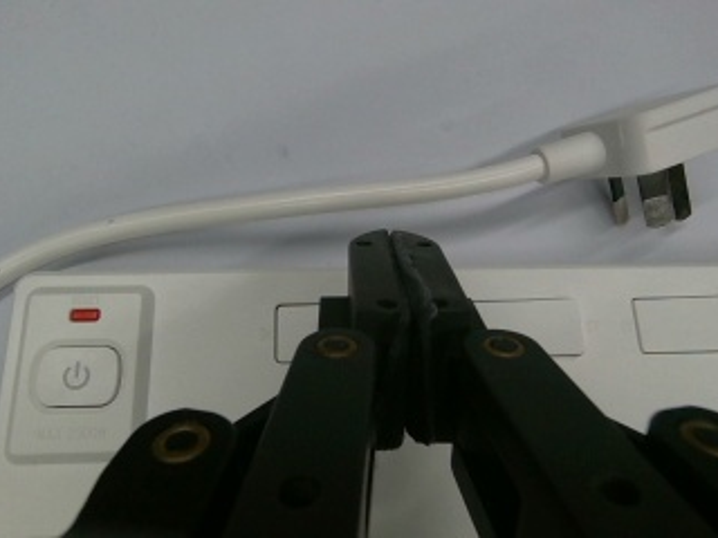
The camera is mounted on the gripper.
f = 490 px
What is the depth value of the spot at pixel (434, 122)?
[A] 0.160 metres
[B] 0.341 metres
A

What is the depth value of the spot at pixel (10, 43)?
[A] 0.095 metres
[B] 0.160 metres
B

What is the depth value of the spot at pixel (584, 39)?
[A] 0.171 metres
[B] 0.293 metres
A

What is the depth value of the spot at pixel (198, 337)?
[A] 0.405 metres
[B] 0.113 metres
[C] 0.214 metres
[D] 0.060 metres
B

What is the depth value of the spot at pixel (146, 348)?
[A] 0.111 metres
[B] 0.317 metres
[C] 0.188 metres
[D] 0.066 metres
A

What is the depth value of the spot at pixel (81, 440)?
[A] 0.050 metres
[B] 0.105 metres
B

